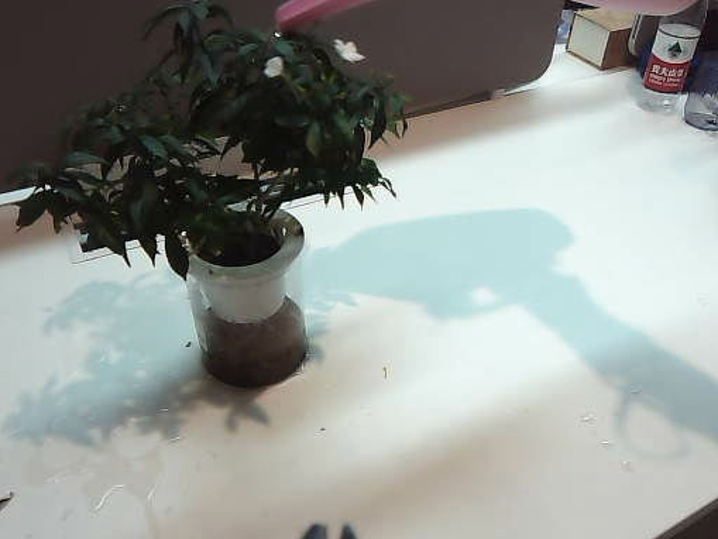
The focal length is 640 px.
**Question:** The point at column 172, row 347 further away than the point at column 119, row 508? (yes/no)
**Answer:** Yes.

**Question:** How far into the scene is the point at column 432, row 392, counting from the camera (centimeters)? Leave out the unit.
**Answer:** 60.0

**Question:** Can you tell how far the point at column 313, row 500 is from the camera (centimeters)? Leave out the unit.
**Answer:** 51.3

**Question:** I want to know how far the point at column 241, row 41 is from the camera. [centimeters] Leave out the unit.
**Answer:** 42.4

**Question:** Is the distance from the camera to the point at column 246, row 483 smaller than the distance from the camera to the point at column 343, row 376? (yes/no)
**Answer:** Yes.

